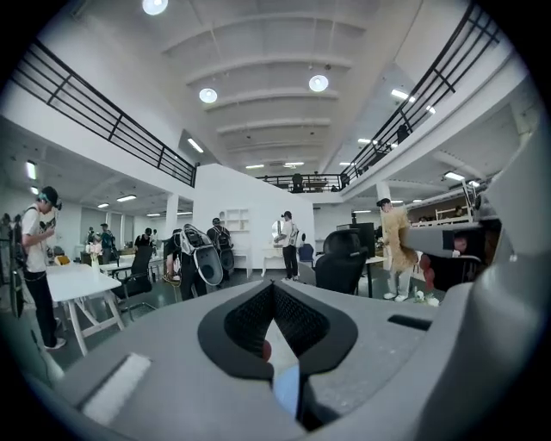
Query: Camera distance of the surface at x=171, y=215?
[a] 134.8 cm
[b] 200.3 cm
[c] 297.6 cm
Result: [c] 297.6 cm
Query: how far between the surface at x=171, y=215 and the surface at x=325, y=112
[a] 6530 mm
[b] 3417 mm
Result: [a] 6530 mm
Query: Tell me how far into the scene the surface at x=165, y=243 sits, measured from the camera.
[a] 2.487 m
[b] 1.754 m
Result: [a] 2.487 m
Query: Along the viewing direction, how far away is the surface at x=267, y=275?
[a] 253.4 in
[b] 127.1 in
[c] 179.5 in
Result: [b] 127.1 in
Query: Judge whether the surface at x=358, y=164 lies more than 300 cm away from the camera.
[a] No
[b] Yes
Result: [b] Yes
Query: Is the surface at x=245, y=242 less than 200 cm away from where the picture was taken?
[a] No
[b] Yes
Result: [a] No
